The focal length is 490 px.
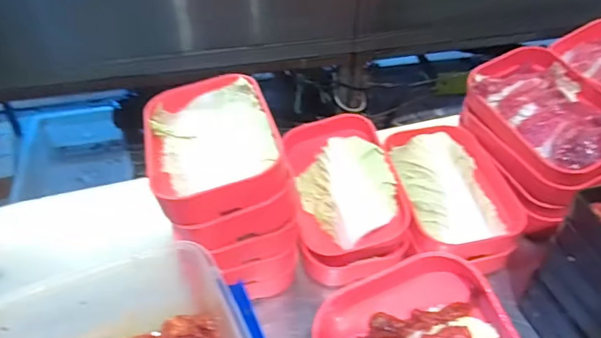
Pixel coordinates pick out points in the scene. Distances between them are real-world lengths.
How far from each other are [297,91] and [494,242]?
0.976 m

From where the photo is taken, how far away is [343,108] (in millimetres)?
1440

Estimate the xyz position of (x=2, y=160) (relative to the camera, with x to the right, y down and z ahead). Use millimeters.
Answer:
(-1119, -32, 1824)

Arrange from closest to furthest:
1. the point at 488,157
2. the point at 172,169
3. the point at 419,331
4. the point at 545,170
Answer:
the point at 419,331 < the point at 172,169 < the point at 545,170 < the point at 488,157

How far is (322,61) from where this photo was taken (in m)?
1.322

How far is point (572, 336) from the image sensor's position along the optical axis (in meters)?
0.456

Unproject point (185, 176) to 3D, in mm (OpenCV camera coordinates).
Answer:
(-107, 7, 454)

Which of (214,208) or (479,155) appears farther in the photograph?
(479,155)

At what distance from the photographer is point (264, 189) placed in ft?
1.437

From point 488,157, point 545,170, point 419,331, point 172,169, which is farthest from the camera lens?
point 488,157

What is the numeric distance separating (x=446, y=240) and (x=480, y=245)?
4.4 cm

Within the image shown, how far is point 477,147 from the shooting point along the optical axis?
0.620 m

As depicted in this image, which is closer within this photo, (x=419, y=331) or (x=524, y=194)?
(x=419, y=331)

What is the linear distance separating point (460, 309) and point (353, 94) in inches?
44.27

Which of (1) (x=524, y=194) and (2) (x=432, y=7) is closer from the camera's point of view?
(1) (x=524, y=194)

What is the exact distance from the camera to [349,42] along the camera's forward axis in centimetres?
128.5

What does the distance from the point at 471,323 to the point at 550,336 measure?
0.744ft

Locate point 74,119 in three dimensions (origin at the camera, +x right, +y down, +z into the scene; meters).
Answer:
(-0.867, -0.191, 1.860)

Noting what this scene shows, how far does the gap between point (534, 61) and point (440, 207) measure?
247 mm

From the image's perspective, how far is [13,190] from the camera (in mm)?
1593

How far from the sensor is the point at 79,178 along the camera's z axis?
1.702 m

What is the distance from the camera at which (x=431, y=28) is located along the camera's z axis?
197.1 cm

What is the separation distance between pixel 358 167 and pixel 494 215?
167mm
